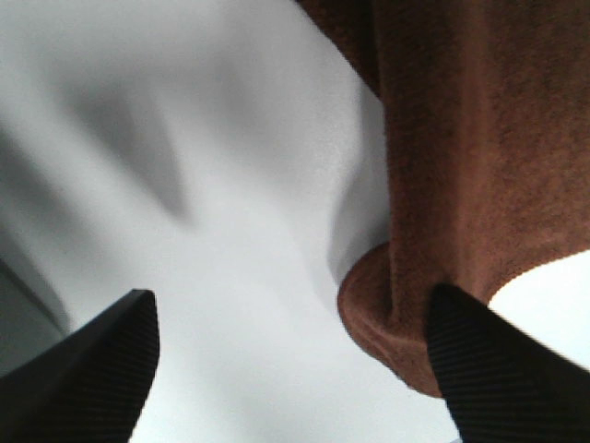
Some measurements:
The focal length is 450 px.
Please tell me the depth of the spot at (178, 118) as seen from the camera. [centimetres] Format: JSON
=> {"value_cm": 13.8}
20 cm — is the spot at (348, 72) closer than that to the camera? Format: JSON
=> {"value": true}
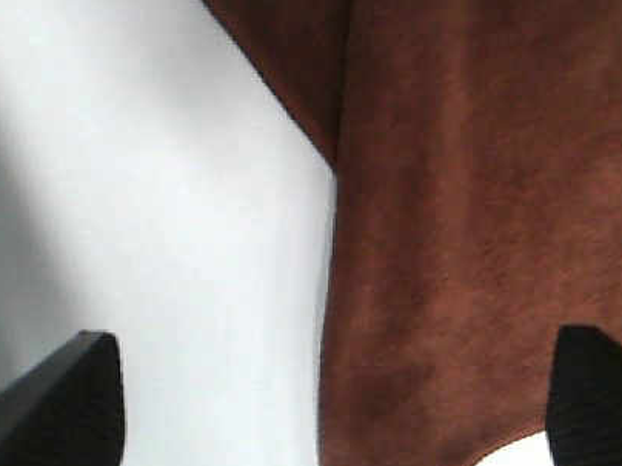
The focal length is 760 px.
Please tell me the depth of the spot at (200, 20) as seen from the camera. [centimetres] Format: JSON
=> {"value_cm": 21.7}
10 cm — is the spot at (342, 177) closer than that to the camera? Format: JSON
=> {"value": false}
